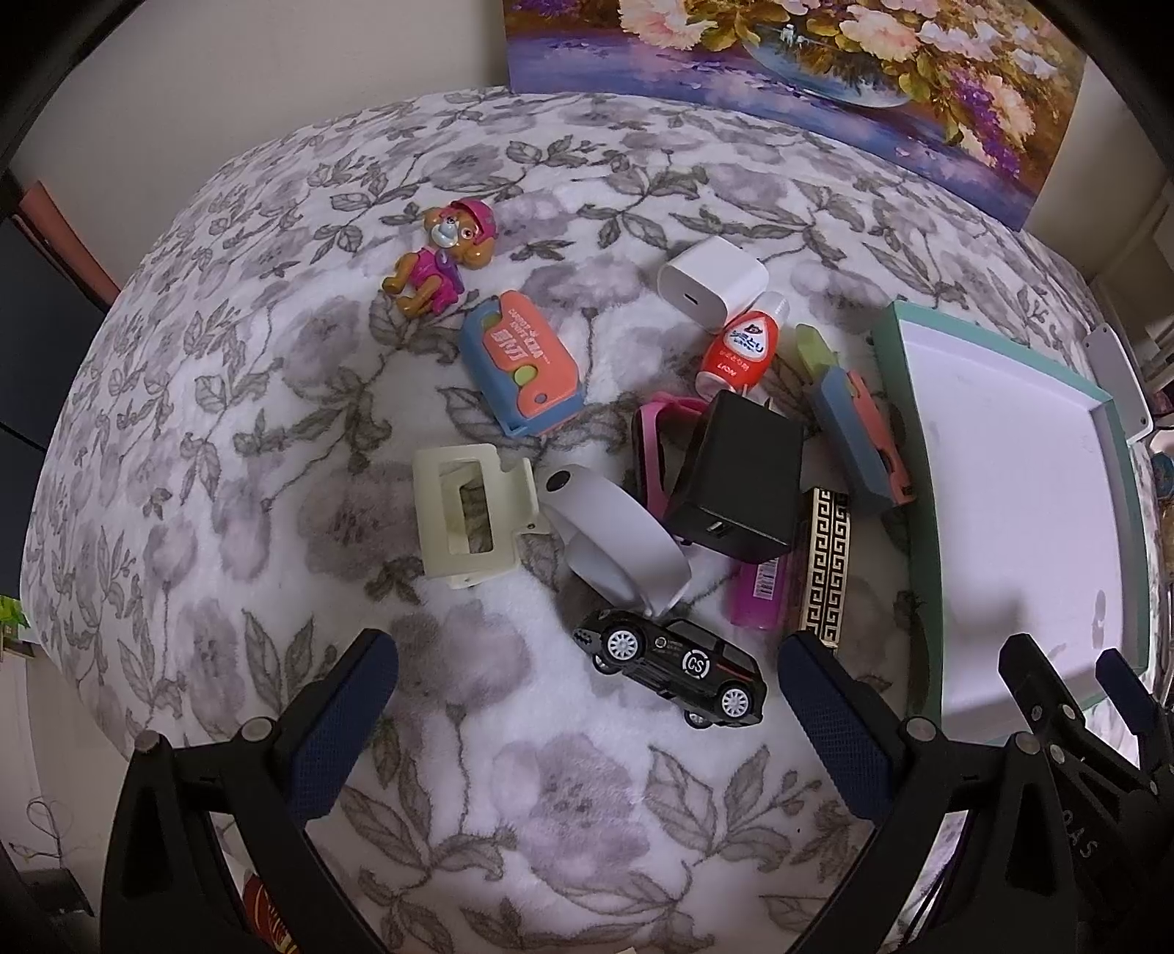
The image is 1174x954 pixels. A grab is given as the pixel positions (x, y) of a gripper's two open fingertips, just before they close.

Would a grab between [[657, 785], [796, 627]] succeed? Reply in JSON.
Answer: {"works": false, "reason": "off_balance"}

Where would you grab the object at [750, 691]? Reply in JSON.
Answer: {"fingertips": [[575, 680], [704, 556]]}

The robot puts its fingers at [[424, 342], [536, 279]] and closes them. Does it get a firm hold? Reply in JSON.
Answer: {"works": false, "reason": "slips"}

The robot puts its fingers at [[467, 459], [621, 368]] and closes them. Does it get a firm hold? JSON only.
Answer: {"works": false, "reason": "blocked"}

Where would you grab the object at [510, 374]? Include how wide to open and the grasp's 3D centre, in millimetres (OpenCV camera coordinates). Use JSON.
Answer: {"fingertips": [[458, 398], [578, 338]], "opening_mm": 63, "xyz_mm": [-31, -63, 200]}

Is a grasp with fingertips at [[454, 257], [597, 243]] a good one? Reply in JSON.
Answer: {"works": false, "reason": "finger_hits_object"}

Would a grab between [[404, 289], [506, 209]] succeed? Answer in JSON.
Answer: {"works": false, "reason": "finger_hits_object"}

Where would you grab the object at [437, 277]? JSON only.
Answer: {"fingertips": [[391, 258], [501, 280]]}

